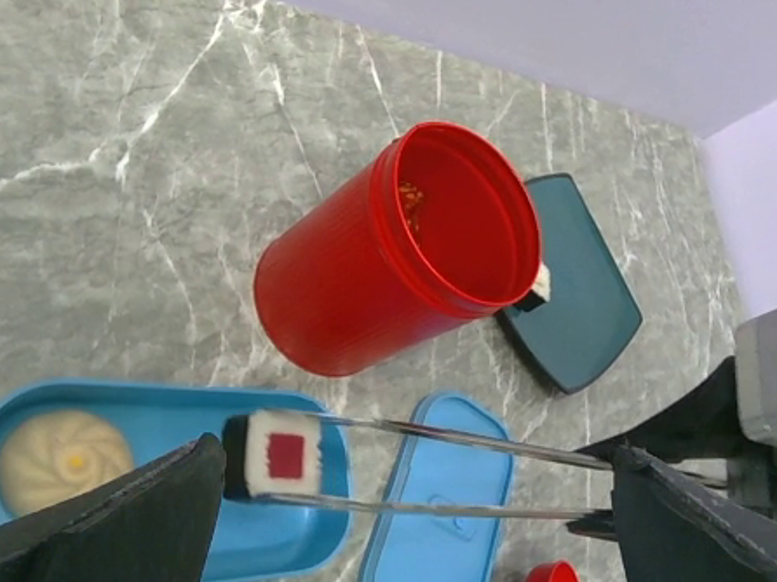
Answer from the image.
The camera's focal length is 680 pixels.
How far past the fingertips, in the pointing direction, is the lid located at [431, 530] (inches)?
About 5.5 in

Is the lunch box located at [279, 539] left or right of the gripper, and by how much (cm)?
Left by 9.2 cm

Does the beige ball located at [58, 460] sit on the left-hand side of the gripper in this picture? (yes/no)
Yes

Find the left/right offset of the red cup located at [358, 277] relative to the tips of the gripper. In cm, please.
Left by 4.1 cm

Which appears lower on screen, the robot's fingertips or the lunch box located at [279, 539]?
The lunch box located at [279, 539]

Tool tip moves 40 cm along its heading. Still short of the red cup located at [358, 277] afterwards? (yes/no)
No

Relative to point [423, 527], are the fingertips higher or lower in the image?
Higher

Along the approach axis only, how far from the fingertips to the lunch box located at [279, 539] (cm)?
About 10.1 cm

